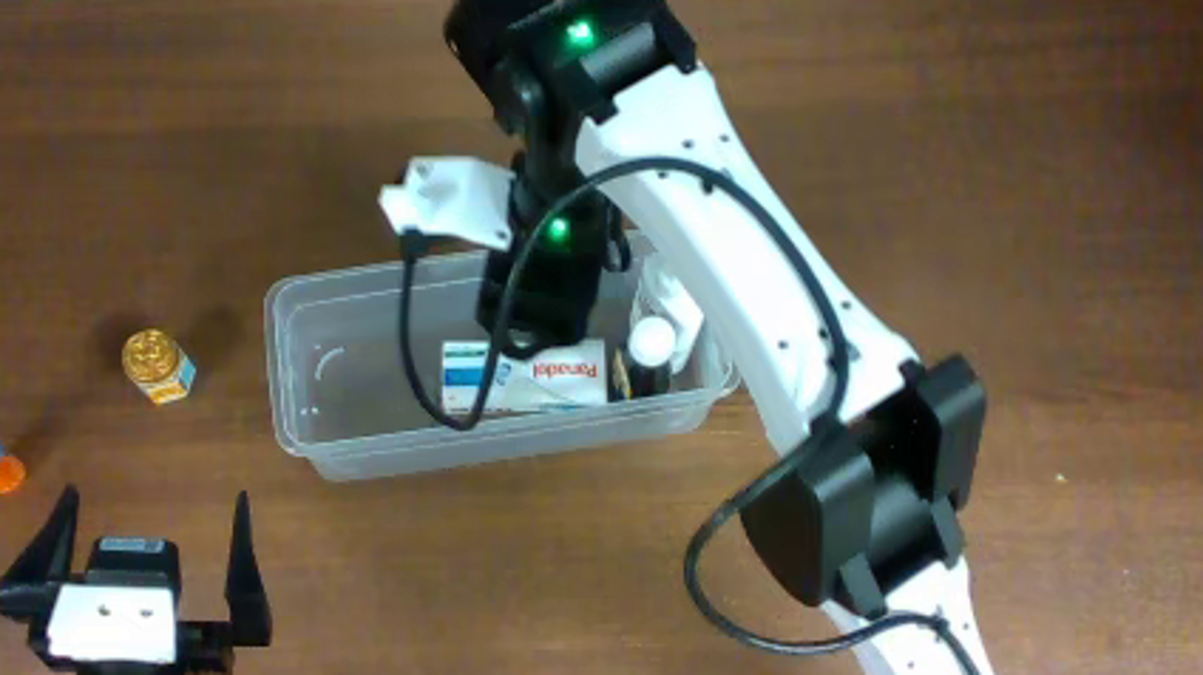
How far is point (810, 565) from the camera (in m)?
0.59
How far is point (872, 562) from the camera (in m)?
0.60
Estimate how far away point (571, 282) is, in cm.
73.7
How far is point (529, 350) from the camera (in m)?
0.80
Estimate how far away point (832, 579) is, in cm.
58.4
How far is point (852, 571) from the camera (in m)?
0.59
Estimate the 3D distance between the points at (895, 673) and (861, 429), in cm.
11.9
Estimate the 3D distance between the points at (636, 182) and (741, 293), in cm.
7.1
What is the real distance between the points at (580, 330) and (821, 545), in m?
0.24
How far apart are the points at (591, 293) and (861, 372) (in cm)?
21.8
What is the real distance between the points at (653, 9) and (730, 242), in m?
0.12
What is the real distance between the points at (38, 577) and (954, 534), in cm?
47.8
